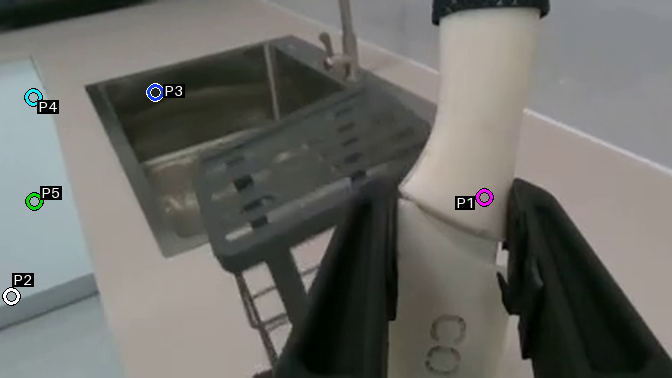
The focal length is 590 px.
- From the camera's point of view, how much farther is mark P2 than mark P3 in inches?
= 25.0
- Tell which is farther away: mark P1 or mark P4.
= mark P4
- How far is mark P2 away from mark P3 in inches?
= 38.2
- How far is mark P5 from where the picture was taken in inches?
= 64.1
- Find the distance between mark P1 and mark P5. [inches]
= 67.6
